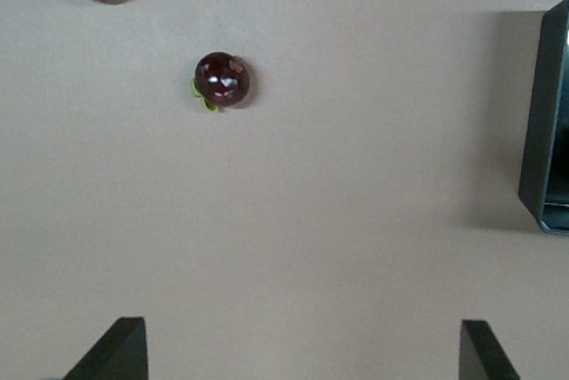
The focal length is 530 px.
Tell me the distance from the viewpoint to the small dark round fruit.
about 57.4 cm
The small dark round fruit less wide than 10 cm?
yes
